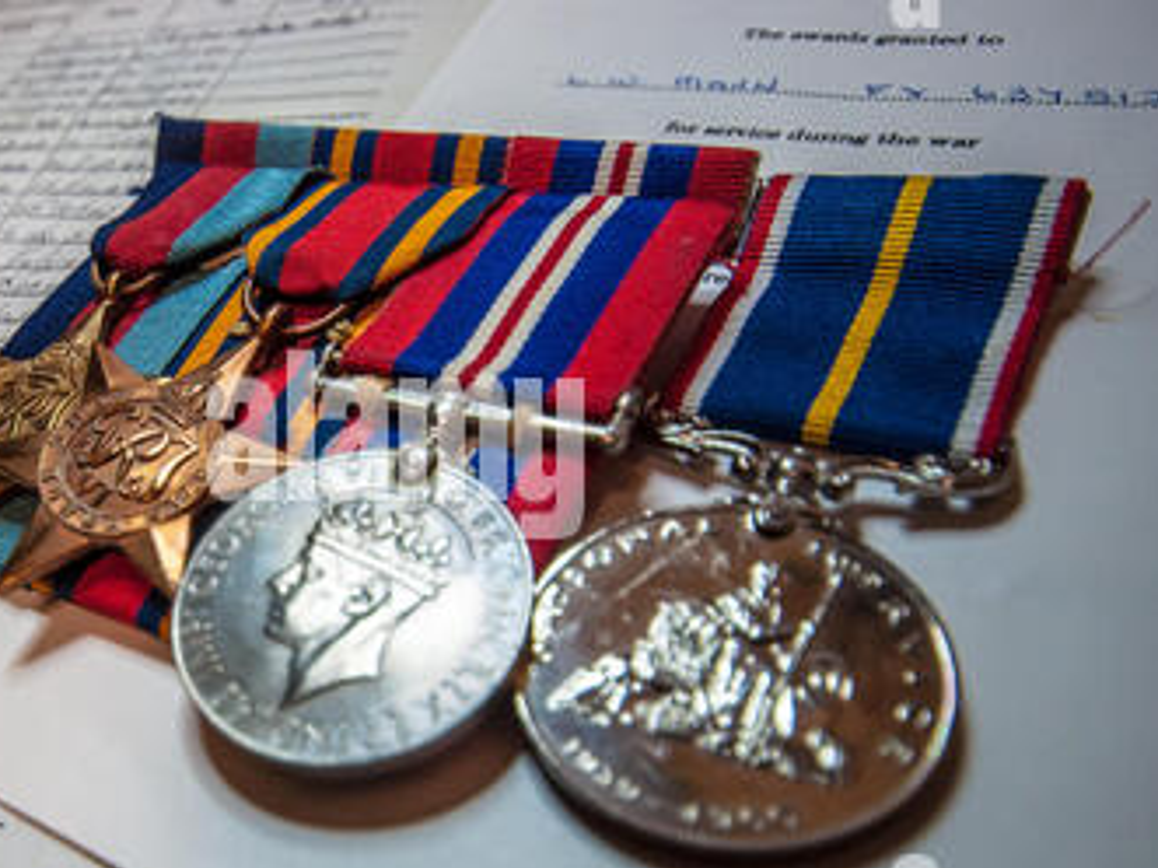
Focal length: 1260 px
**How wide is the silver medal at pixel [736, 680] from the gripper's point of view? No need to be exact.**
Best guess: 37 millimeters.

**Estimate the camera's range to the bronze star medal at pixel [5, 421]. No need to be exact.**
Maybe 144 millimeters.

**Give the depth of the silver medal at pixel [736, 680] relative to the camera. No need to be exact.**
Its depth is about 109 millimeters.

